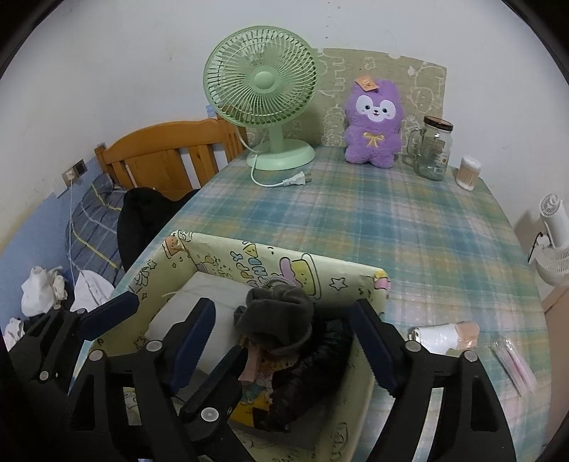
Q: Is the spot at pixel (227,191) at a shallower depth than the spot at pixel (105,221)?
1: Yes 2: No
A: 1
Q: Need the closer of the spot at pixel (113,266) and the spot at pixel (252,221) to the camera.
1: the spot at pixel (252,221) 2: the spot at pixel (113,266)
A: 1
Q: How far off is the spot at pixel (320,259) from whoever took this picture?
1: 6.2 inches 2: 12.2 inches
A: 1
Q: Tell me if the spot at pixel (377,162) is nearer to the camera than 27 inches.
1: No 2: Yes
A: 2
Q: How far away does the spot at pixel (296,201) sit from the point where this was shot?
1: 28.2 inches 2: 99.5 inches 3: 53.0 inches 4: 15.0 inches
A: 4
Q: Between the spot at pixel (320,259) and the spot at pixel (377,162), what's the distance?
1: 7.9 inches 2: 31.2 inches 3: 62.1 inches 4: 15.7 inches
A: 4
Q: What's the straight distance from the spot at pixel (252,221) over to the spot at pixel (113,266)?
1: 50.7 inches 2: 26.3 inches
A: 2
